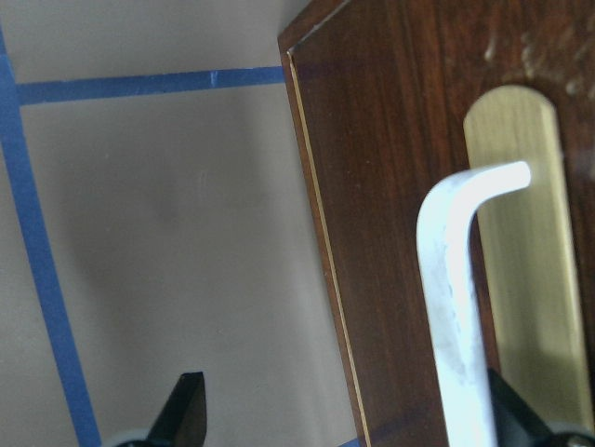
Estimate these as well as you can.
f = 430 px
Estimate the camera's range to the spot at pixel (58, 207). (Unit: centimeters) 21.2cm
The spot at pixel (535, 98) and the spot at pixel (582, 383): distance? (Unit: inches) 3.2in
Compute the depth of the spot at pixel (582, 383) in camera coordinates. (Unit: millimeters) 122mm
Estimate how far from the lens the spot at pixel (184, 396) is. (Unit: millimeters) 128mm
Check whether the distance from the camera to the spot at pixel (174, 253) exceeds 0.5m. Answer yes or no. no
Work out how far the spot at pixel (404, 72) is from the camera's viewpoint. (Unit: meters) 0.166m
